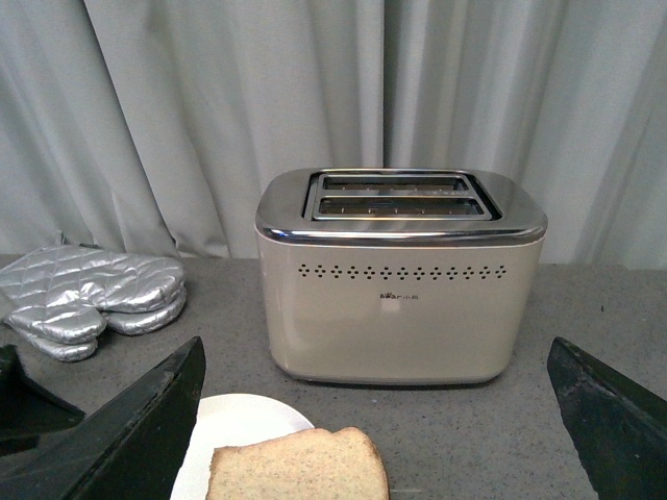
By how much should the gripper move forward to bring its tips level with the round white plate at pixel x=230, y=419?
Options: 6.9 inches | 24.1 inches | 12.9 inches

6.9 inches

Need to align with the round white plate: what's my horizontal and vertical correction?
Options: right by 4.0 inches, then down by 9.8 inches | right by 4.0 inches, then up by 9.8 inches | left by 4.0 inches, then down by 9.8 inches | left by 4.0 inches, then up by 9.8 inches

left by 4.0 inches, then down by 9.8 inches

I want to know the distance between the gripper fingertips and the bread.
Options: 14.4 inches | 10.0 inches

10.0 inches

